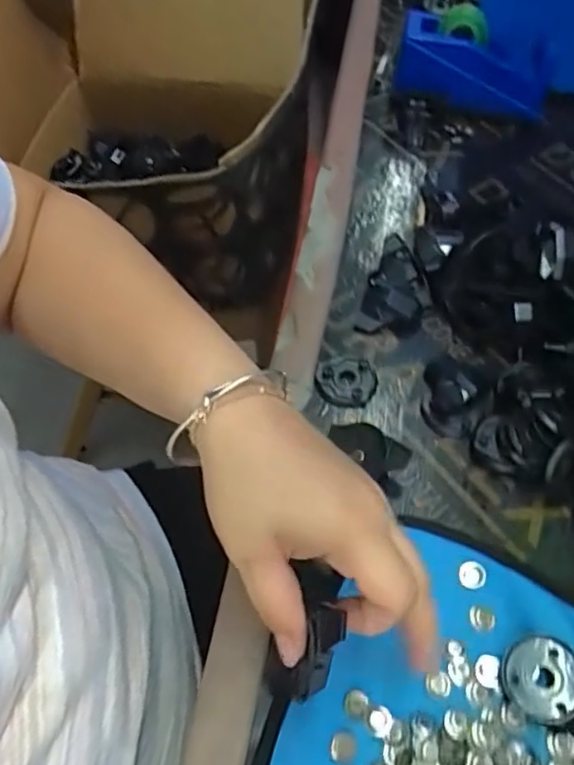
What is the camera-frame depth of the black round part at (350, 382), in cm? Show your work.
Opposite edges: (313, 382), (378, 382)
Real size across the line of sight ≈ 4.6 cm
Apparent size = 378 - 313 = 65 px
Focal length ≈ 620 px
Depth = focal length * real size / apparent size = 620 * 4.6 / 65 = 43.9 cm
